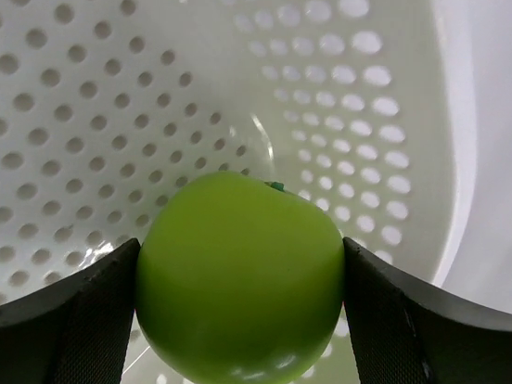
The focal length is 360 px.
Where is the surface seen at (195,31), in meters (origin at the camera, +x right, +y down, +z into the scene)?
(-0.023, -0.061, 0.137)

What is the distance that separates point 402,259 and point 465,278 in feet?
0.942

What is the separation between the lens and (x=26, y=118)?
11.9 centimetres

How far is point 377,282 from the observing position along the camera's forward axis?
107mm

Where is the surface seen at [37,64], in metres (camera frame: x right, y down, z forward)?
(-0.071, -0.042, 0.116)

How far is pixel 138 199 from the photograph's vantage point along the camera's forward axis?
153 mm

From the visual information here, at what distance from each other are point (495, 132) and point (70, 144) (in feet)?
1.011

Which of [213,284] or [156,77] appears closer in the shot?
[213,284]

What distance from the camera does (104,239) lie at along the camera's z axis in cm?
15.1

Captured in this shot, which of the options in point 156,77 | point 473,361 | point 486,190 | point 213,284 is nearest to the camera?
point 473,361

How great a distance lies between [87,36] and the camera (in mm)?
120

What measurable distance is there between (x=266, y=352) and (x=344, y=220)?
81 millimetres

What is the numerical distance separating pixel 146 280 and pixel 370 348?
74 millimetres

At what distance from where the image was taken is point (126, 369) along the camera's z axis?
0.183 m

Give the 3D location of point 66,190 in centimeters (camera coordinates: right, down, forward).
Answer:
(-7.3, -0.1, 13.5)

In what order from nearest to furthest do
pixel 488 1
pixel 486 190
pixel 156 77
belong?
1. pixel 156 77
2. pixel 488 1
3. pixel 486 190

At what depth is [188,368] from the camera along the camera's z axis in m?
0.111

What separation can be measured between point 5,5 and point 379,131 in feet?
0.411

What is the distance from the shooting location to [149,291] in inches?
4.53

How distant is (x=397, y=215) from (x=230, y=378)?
3.48 inches

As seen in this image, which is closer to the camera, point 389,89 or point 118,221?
point 389,89

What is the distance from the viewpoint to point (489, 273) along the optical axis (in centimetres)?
41.6

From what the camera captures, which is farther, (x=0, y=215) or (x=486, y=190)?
(x=486, y=190)
